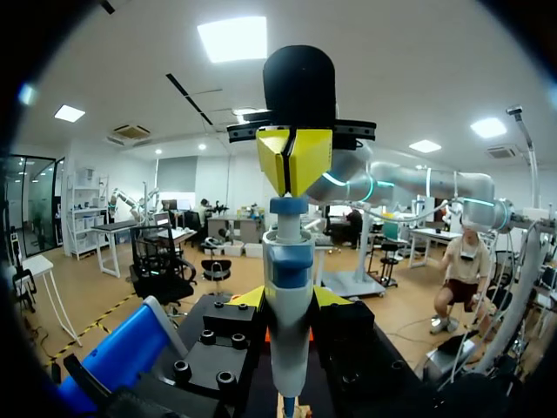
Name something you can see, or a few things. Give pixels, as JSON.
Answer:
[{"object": "pipette", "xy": [289, 340]}]

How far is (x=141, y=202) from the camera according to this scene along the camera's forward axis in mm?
2472

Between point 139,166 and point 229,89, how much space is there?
14.828ft

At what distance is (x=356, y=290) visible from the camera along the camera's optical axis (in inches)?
83.71

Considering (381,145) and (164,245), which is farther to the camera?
(381,145)

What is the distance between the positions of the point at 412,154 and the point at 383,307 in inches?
157.88

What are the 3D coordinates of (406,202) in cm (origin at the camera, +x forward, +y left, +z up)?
(514.1, -391.0, 49.2)

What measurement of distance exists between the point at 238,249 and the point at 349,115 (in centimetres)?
322.9

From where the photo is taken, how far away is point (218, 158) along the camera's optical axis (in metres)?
5.098

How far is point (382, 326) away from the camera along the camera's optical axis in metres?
1.462

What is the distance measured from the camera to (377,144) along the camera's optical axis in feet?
12.371

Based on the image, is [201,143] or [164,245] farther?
[201,143]

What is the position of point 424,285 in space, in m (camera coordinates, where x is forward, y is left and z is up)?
(2.230, -2.227, -1.096)

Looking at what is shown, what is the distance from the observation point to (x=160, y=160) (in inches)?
194.97

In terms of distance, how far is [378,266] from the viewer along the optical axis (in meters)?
3.150

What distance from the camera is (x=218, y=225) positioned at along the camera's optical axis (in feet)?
12.366

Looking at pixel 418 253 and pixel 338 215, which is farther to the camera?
pixel 338 215

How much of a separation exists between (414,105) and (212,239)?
3.570m
